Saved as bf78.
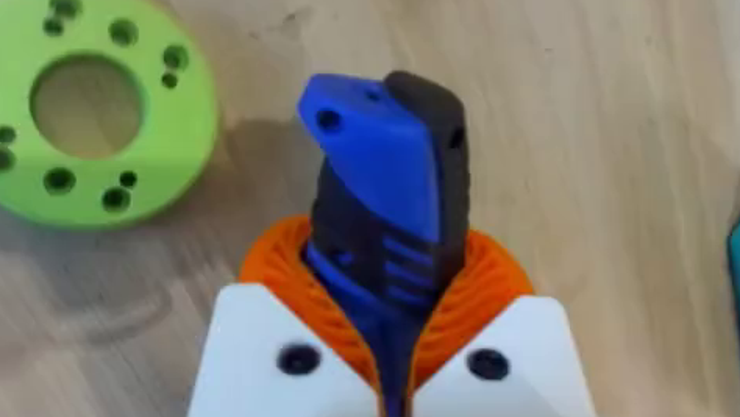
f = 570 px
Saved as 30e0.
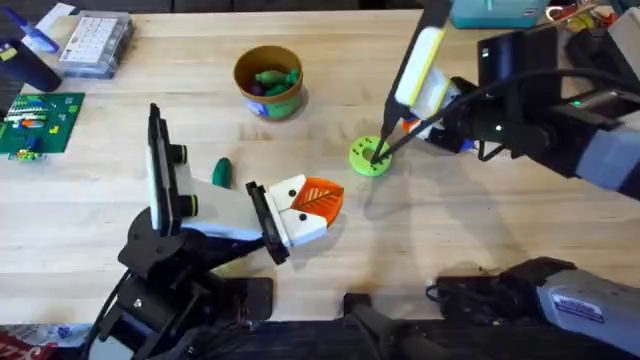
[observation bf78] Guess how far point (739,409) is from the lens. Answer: about 54.1 cm
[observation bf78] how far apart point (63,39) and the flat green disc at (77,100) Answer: about 2.5 cm
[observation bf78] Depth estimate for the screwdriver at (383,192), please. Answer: about 16.3 cm
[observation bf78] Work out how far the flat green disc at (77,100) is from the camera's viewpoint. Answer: about 22.2 cm
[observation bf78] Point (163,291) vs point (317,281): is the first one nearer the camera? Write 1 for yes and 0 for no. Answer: 0
